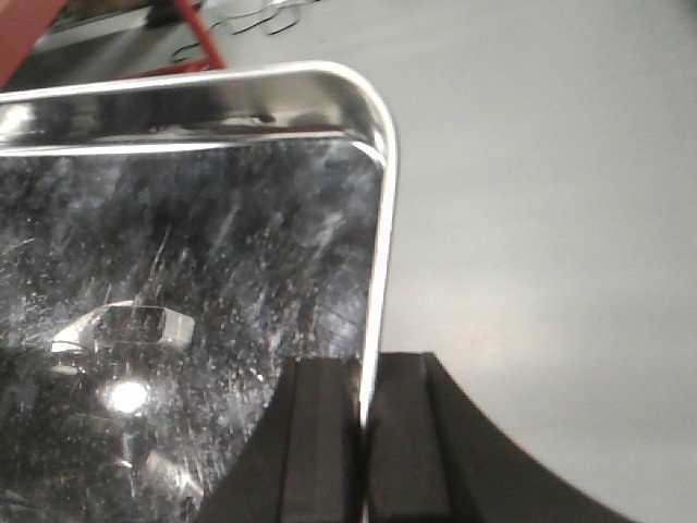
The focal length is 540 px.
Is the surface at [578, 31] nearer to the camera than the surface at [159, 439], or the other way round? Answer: The surface at [159, 439] is nearer.
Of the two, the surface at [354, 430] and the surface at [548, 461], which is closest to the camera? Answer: That would be the surface at [354, 430].
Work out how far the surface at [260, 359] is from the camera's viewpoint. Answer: I'd estimate 202mm.
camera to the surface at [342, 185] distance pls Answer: Approximately 221mm.
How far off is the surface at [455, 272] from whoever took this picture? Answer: The camera is 1380mm from the surface at [455, 272].
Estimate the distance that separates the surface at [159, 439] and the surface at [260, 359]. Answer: Around 47mm, point to point.
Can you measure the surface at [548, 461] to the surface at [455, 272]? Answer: Best guess: 484mm.
